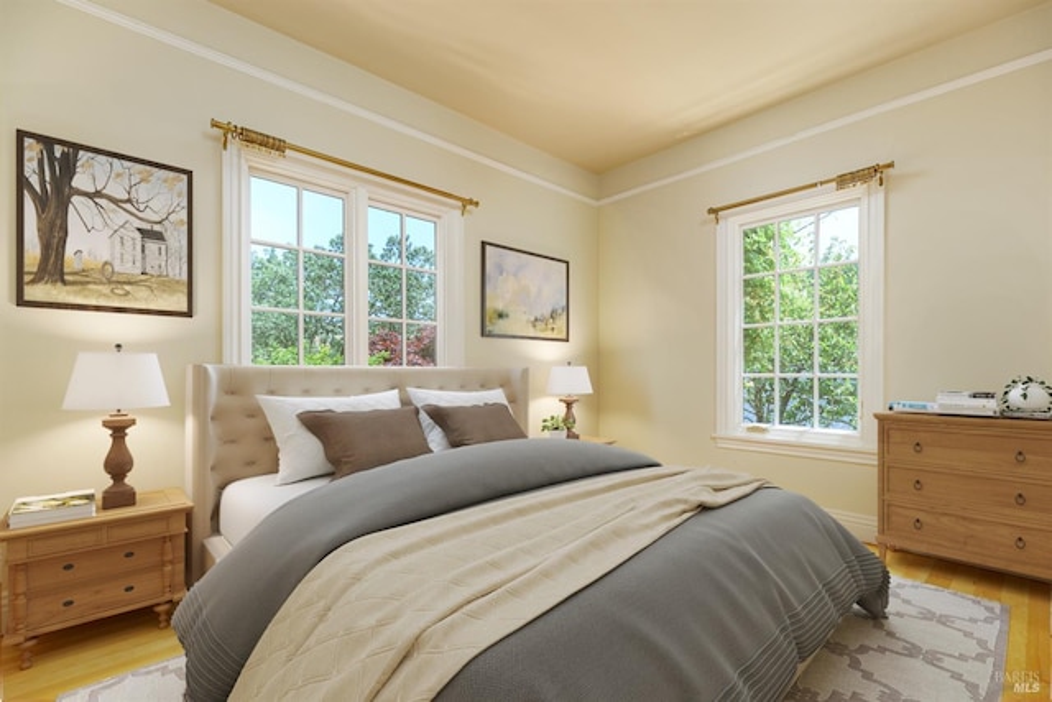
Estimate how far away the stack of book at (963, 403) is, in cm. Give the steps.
Edge pixels: (935, 402), (998, 404)
Real size ≈ 31.6 cm
Size in the image = sqrt((998 - 935)^2 + (404 - 402)^2) = 63 px
Focal length ≈ 510 px
Distance = focal length * real size / size in the image = 510 * 31.6 / 63 = 255.8 cm
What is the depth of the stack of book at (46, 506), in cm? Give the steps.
Edge pixels: (8, 515), (95, 502)
Real size ≈ 32.9 cm
Size in the image = sqrt((95 - 8)^2 + (515 - 502)^2) = 88 px
Distance = focal length * real size / size in the image = 510 * 32.9 / 88 = 190.7 cm
